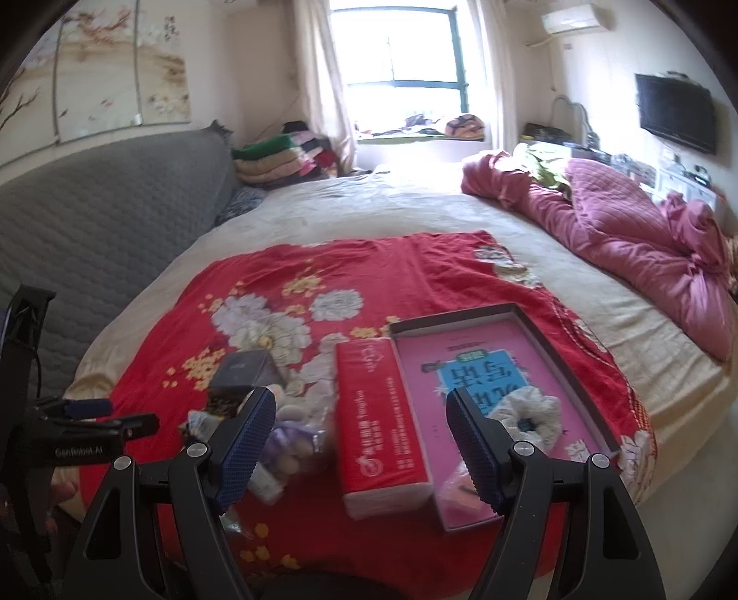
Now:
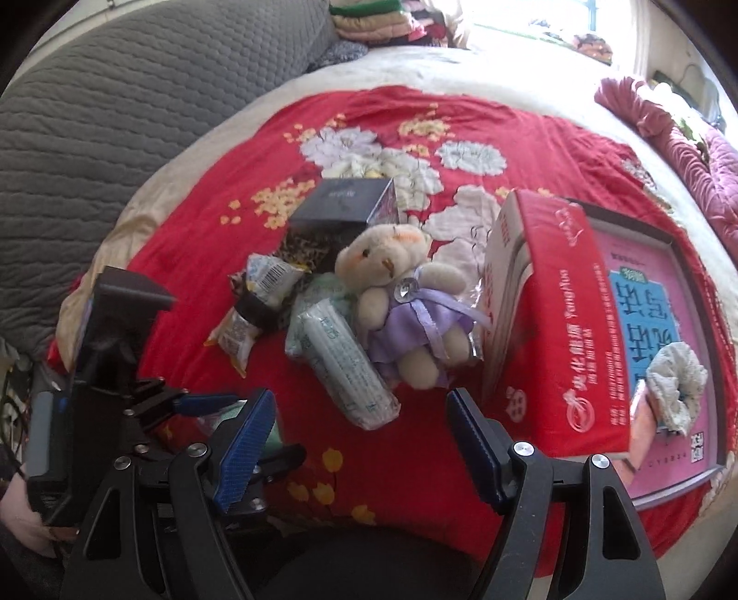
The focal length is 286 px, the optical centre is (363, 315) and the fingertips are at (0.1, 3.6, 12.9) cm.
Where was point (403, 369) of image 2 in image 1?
[278, 464]
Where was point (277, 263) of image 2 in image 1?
[207, 415]
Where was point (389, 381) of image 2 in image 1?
[272, 471]
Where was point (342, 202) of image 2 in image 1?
[238, 372]
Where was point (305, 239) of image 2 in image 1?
[221, 399]
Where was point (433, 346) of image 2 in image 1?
[287, 449]
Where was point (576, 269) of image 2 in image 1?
[371, 386]
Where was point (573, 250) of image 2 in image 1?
[370, 374]
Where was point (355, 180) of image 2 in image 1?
[246, 353]
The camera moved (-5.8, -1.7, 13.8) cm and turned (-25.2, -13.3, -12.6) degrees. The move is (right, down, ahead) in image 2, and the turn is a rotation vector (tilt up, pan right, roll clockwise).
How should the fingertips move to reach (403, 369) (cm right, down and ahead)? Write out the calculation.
Match in image 1: (278, 464)
Lens distortion: too large to triangulate
Estimated depth ≈ 14.9 cm
Right of the camera = (x - centre x) × depth / focal length = (403 - 363) × 14.9 / 286 = 2.1 cm
Down from the camera = (y - centre y) × depth / focal length = (369 - 315) × 14.9 / 286 = 2.8 cm
Offset = (right, down, depth) - fingertips = (2.1, 2.8, 14.9) - (0.1, 3.6, 12.9) = (2.0, -0.8, 2.0) cm
If I closed now, would that point be between the fingertips? no
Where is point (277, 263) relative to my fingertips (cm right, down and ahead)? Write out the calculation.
Match in image 1: (207, 415)
Lens distortion: too large to triangulate
Estimated depth ≈ 22.5 cm
Right of the camera ≈ -7.1 cm
Down from the camera ≈ -4.3 cm
Offset = (right, down, depth) - fingertips = (-7.1, -4.3, 22.5) - (0.1, 3.6, 12.9) = (-7.2, -7.9, 9.6) cm
If I closed now, would that point be between the fingertips? no
